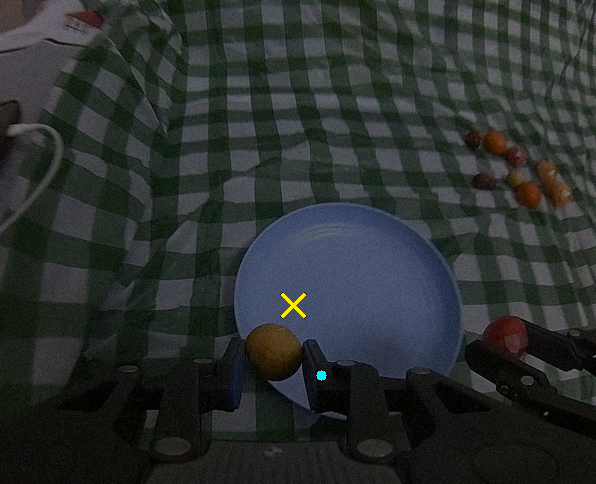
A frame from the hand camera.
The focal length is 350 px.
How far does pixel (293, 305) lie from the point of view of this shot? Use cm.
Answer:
about 28.6 cm
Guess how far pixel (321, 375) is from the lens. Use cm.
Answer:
about 10.2 cm
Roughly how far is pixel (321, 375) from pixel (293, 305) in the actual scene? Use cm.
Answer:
about 18.5 cm
